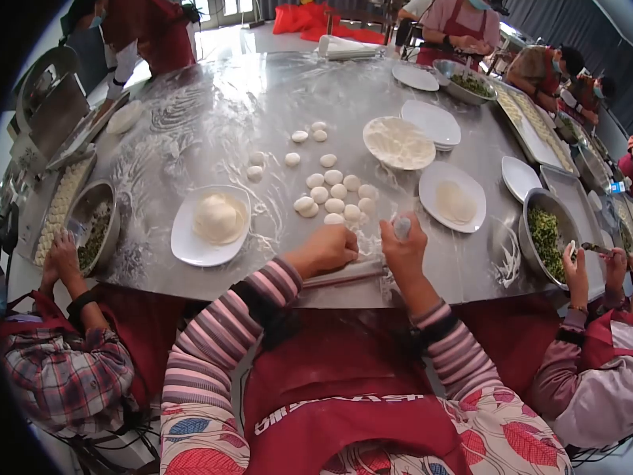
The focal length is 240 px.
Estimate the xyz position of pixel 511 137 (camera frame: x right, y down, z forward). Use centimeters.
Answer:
(74.2, -40.2, 65.9)

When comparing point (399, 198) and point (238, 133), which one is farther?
point (238, 133)

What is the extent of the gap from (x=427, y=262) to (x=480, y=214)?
20.0cm

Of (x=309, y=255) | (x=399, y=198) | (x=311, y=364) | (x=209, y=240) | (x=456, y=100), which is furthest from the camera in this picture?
(x=456, y=100)

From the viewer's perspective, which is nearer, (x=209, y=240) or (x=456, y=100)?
(x=209, y=240)

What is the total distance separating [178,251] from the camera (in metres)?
0.440

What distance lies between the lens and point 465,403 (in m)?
0.228

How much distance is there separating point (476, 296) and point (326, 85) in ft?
2.448

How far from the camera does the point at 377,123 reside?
534mm

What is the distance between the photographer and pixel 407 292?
360 mm

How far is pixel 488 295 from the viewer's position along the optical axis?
420 millimetres

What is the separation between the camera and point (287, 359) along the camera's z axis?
0.382 m

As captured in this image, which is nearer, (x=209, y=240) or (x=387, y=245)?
(x=387, y=245)

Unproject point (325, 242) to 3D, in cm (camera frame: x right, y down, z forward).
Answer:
(1.3, 0.7, 35.2)

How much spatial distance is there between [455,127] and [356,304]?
0.576m

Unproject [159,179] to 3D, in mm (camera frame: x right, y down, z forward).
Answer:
(-427, -152, 538)

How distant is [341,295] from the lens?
435mm

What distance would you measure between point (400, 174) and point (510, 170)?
0.381 meters

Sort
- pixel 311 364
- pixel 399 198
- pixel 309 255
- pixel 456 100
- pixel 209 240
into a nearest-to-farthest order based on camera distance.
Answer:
pixel 309 255
pixel 311 364
pixel 209 240
pixel 399 198
pixel 456 100

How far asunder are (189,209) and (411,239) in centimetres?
45.1

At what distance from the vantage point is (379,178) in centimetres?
52.9

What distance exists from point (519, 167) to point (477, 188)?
0.245 meters

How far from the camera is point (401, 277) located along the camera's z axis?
1.179 ft
